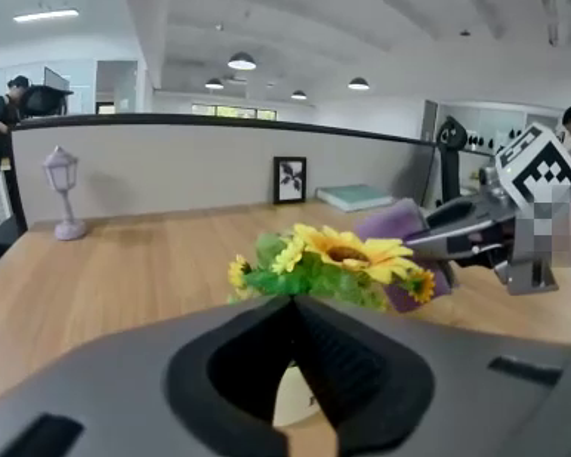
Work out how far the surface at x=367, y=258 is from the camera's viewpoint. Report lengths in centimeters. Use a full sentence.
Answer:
Measured from the camera, the surface at x=367, y=258 is 15.6cm away.
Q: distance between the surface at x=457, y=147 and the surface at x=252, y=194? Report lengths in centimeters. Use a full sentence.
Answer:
Between the surface at x=457, y=147 and the surface at x=252, y=194, the distance is 100.1cm.
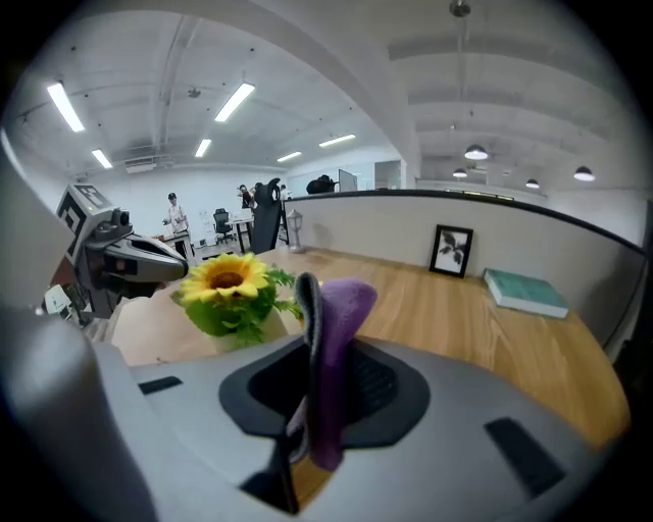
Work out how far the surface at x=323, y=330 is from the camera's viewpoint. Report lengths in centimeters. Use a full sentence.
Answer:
Measured from the camera, the surface at x=323, y=330 is 8.6cm away.
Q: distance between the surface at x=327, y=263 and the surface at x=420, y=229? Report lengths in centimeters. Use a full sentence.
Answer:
Between the surface at x=327, y=263 and the surface at x=420, y=229, the distance is 33.8cm.
